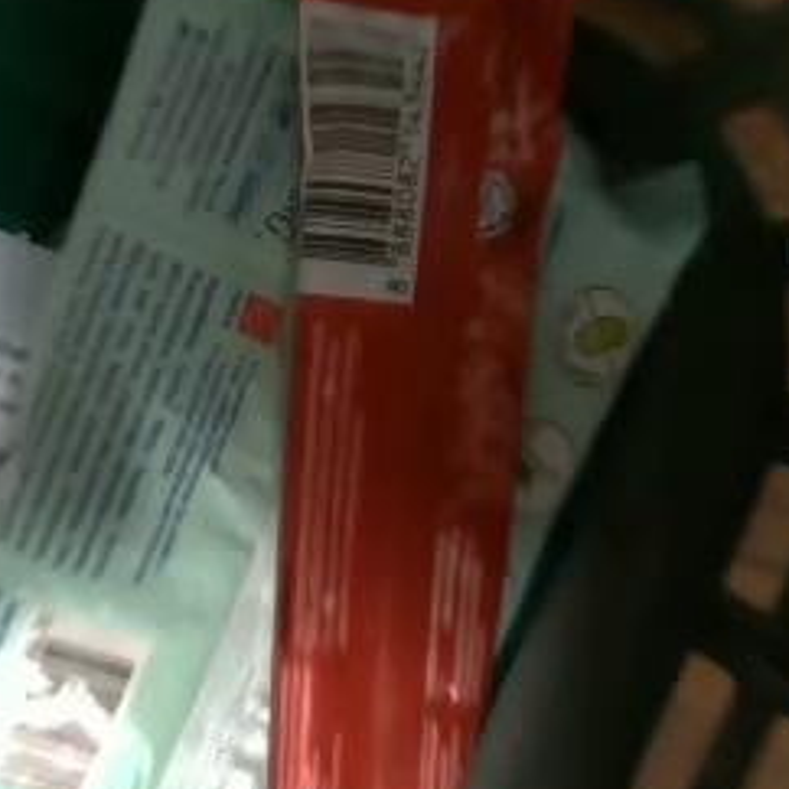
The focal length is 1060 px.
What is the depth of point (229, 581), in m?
0.135
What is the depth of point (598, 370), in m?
0.139
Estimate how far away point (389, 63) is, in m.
0.120
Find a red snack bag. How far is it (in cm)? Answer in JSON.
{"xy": [435, 34], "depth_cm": 12.0}
